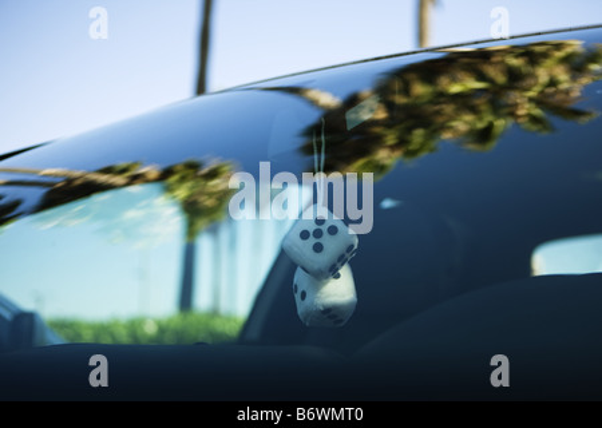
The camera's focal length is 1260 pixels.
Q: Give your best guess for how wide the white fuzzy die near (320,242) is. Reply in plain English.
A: Looks like 8 cm.
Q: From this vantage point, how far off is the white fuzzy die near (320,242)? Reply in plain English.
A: The camera is 147 cm from the white fuzzy die near (320,242).
